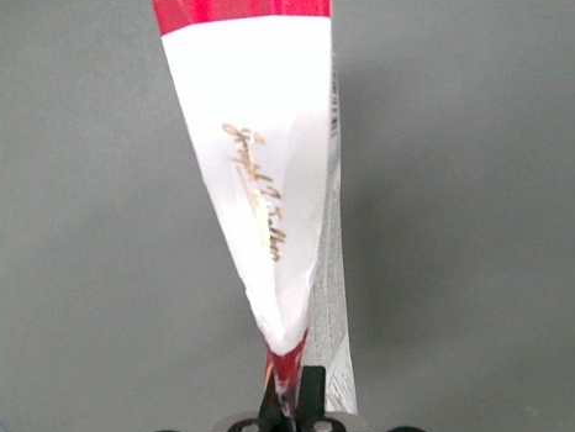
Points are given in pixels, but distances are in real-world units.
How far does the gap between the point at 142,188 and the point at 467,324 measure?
277 millimetres

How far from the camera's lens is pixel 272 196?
0.409 ft

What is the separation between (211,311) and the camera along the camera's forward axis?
0.383 metres

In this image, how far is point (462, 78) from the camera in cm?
33.7

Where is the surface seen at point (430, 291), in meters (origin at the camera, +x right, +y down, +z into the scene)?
(0.115, 0.061, 0.375)

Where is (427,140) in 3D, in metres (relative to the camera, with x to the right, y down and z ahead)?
(0.103, -0.056, 0.348)

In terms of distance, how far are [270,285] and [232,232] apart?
0.017 meters

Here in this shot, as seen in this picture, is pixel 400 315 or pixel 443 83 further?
pixel 400 315

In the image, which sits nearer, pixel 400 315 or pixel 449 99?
pixel 449 99

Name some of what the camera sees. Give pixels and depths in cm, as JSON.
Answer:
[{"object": "red cookie box", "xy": [258, 168], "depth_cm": 12.4}]

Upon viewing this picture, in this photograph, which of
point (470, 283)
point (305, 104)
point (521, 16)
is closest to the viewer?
point (305, 104)

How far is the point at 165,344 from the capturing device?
0.391m

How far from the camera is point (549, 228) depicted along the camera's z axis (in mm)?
360

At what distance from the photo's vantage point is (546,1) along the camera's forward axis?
12.73 inches

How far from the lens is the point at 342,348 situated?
0.657 ft

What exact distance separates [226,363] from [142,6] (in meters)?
0.272

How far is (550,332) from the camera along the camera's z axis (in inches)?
14.99

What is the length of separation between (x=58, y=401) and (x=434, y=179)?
354 mm
